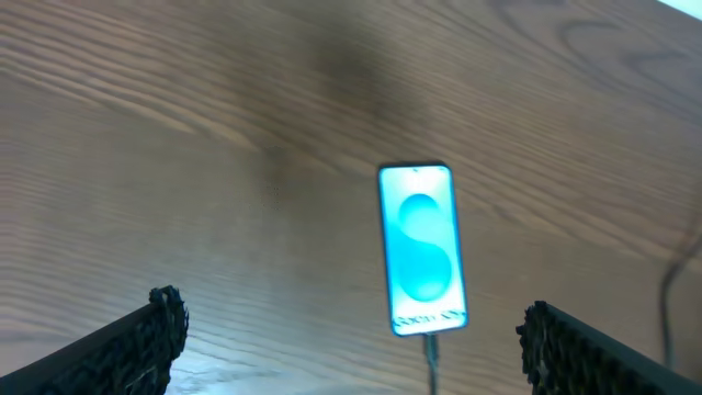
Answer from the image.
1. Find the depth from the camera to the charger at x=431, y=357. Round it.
33 centimetres.
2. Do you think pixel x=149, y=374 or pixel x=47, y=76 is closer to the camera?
Pixel x=149, y=374.
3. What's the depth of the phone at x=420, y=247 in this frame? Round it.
34 centimetres.
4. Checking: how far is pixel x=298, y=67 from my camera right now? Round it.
34 centimetres.
